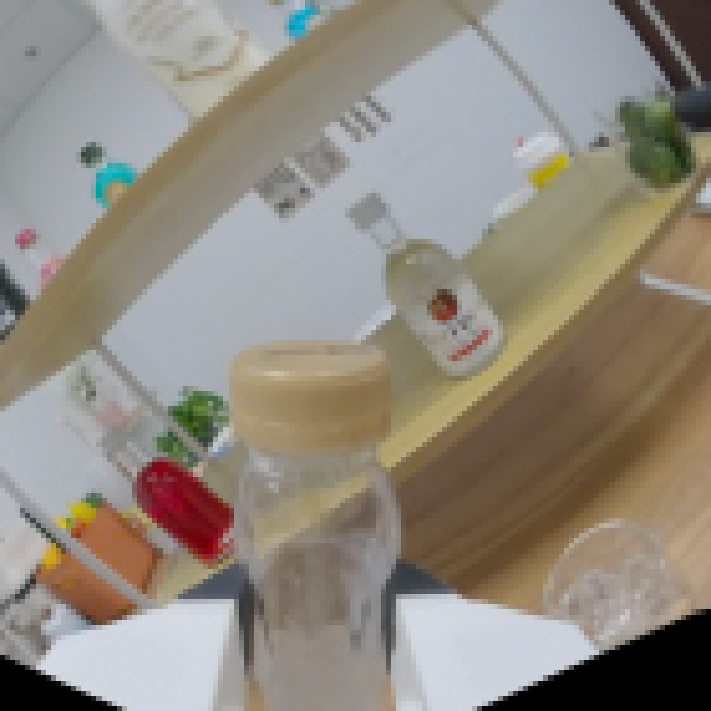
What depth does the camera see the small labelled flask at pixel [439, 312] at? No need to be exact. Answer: 20 cm.
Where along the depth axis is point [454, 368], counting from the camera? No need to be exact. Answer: 22 cm.
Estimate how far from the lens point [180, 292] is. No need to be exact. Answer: 196 cm.
